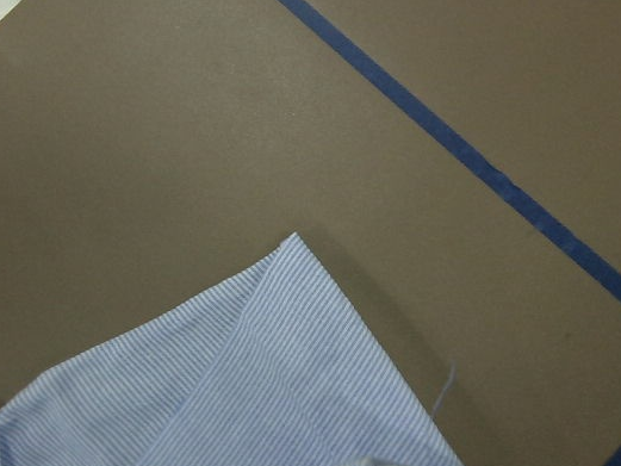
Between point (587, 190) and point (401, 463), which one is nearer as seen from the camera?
point (401, 463)

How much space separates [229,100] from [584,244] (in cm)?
19.7

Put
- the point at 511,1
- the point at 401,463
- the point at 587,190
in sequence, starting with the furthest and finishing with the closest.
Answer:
the point at 511,1 > the point at 587,190 > the point at 401,463

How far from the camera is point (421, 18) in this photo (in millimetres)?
295

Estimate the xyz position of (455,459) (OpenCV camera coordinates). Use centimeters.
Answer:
(6.3, 9.9, 24.3)

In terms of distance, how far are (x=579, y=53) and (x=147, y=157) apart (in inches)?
9.29

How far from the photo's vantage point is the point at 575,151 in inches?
10.74

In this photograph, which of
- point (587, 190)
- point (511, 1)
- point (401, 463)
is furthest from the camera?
point (511, 1)

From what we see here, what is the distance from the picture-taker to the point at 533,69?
28.2 centimetres

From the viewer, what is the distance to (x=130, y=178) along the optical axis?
0.30 metres

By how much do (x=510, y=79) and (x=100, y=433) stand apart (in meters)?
0.27

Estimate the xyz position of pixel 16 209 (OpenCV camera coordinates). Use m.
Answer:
(-0.164, -0.013, 0.308)

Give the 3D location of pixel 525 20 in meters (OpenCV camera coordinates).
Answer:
(0.114, -0.112, 0.287)

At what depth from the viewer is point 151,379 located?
0.28 metres

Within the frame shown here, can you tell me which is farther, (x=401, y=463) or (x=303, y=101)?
(x=303, y=101)

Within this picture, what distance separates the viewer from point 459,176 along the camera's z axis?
279 mm

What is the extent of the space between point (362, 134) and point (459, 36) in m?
0.07

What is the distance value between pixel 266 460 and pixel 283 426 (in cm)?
1.8

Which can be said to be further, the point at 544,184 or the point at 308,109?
the point at 308,109

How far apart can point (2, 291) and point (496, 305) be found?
258mm

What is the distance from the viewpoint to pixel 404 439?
24.6 cm

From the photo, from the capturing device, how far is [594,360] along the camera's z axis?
0.841 feet

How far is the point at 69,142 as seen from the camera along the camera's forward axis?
311 millimetres
